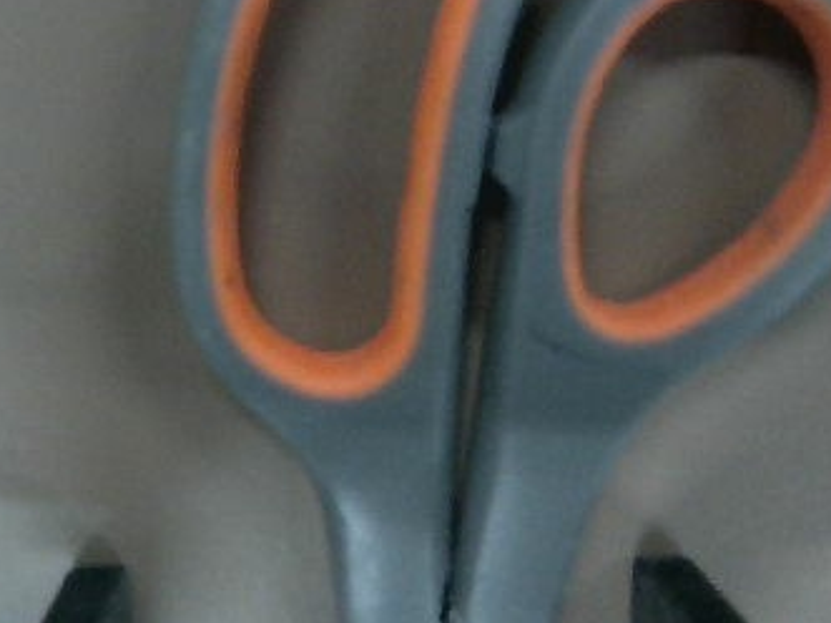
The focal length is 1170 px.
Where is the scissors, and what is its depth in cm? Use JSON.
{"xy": [450, 579], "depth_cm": 13.8}
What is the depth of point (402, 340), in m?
0.129
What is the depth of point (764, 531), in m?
0.145
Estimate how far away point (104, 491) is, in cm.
14.4
